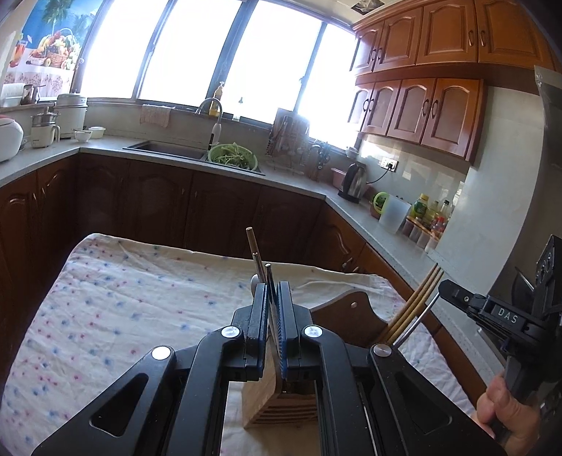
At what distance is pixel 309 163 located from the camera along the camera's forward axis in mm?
1543

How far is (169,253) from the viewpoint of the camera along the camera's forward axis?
406mm

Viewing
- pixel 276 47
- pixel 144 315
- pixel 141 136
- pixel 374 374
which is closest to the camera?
pixel 374 374

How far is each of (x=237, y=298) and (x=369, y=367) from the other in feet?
1.145

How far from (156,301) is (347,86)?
2009 millimetres

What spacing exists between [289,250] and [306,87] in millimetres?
1339

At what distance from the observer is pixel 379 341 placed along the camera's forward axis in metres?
0.215

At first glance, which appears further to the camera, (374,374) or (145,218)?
(145,218)

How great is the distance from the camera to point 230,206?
115.3cm

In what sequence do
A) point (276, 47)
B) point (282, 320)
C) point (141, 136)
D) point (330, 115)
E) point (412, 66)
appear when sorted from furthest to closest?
point (330, 115), point (276, 47), point (141, 136), point (412, 66), point (282, 320)

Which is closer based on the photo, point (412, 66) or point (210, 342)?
point (210, 342)

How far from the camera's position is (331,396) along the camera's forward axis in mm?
47

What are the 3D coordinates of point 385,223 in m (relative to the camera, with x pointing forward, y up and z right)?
(0.997, 0.020, 0.502)

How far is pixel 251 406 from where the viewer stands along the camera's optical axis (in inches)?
6.87

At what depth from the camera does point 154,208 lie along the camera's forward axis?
105.2 centimetres

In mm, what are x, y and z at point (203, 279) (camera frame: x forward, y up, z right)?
(395, -96, -144)

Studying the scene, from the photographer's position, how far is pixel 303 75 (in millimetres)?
1555

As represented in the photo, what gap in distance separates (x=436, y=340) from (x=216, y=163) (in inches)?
48.74

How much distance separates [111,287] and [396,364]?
0.399 meters

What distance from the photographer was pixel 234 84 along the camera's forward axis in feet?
4.837

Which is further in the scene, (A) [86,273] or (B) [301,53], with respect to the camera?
(B) [301,53]

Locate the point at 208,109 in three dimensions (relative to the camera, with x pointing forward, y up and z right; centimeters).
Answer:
(137.1, 83.5, -50.1)

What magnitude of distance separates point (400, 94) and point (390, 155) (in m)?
0.537
